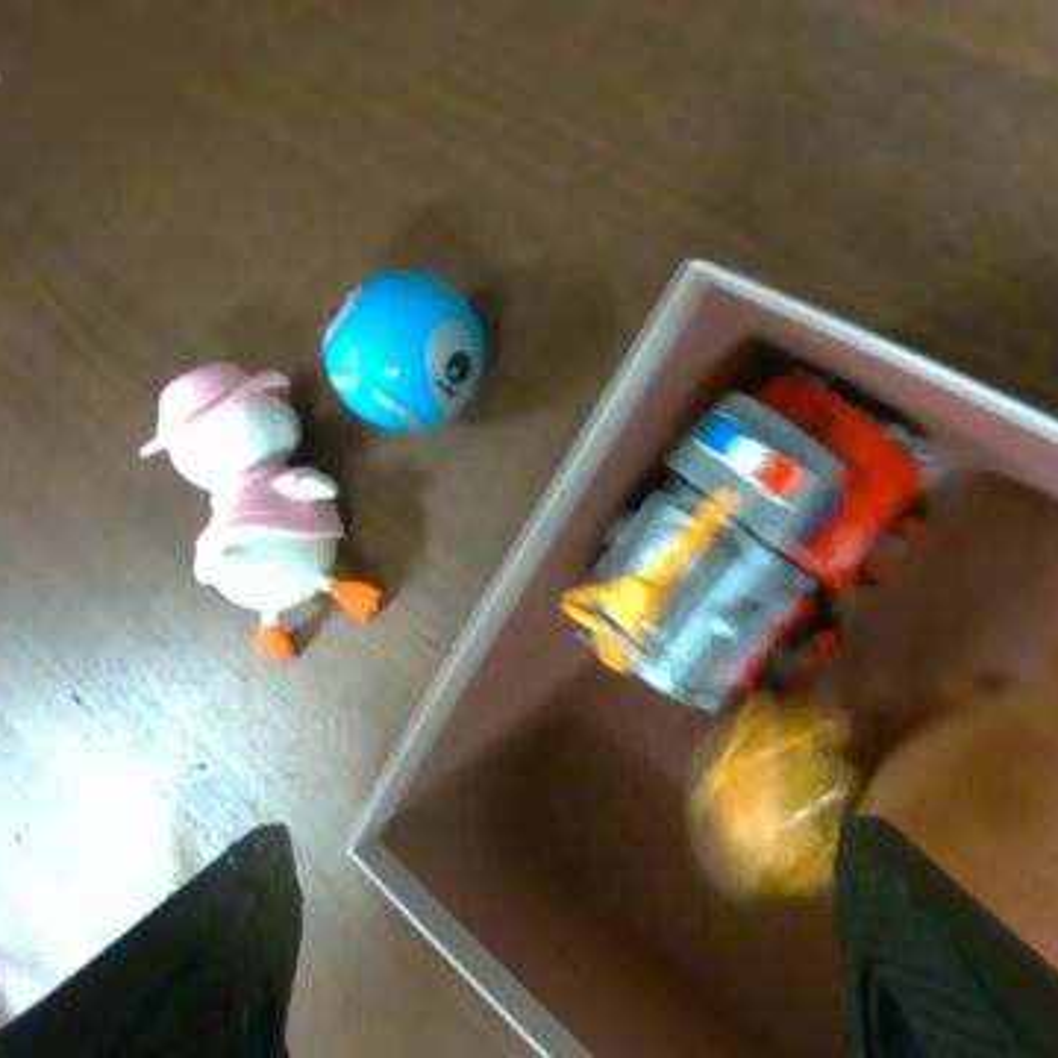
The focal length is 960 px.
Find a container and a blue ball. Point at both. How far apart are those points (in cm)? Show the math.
Container: pixel (521, 836), depth ≈ 34.1 cm
Blue ball: pixel (404, 342), depth ≈ 34.7 cm
Difference in the image plane ≈ 18.3 cm
Depth difference = 34.7 - 34.1 = 0.6 cm
Straight-line distance = √(difference in the image plane² + depth difference²) = √(18.3² + 0.6²) = 18.3 cm
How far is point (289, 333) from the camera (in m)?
0.447
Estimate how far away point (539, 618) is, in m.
0.293
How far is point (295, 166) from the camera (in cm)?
46.5
